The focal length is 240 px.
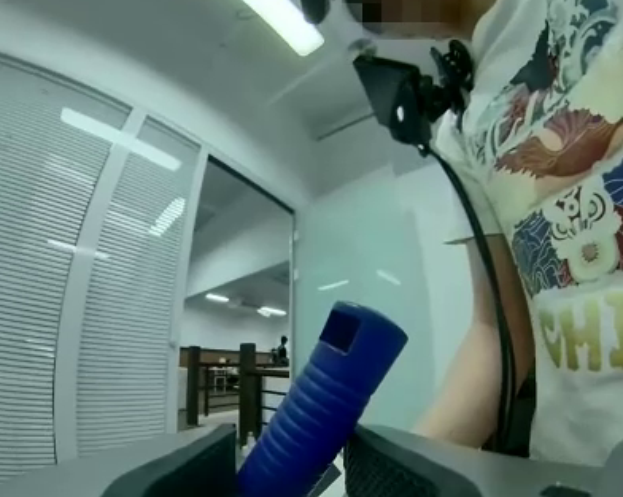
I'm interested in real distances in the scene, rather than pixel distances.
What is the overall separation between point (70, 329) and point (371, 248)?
1.735 meters

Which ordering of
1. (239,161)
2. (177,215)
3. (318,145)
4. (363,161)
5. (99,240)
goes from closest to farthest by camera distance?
(99,240)
(177,215)
(239,161)
(363,161)
(318,145)

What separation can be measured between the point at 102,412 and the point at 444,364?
1.861 meters

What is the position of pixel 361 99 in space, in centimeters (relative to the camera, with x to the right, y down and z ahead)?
(59.4, -175.5, 269.9)

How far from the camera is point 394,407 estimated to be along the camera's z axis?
4.322ft

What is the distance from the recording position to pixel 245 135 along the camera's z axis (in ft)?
6.249

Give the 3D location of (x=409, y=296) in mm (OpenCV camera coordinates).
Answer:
(633, 287, 1479)

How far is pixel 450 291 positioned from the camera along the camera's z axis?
4.873 ft

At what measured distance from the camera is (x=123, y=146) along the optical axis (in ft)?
3.413

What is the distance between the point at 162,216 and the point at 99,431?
3.514 ft

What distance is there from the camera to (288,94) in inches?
102.21

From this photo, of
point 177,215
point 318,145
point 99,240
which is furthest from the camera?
point 318,145

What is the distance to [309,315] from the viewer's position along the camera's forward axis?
5.774 ft

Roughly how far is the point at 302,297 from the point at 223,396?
3.155 metres

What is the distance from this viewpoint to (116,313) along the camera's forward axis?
808 mm

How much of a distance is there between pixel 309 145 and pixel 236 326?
3555mm

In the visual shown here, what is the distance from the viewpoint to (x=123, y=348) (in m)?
0.775

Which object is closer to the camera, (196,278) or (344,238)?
(344,238)

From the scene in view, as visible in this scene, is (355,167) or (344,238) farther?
(355,167)

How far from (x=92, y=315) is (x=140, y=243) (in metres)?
0.408

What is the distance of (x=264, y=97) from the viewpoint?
7.669ft

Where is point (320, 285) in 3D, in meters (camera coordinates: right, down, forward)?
(0.069, 0.273, 1.796)

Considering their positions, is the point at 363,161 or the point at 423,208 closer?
the point at 423,208
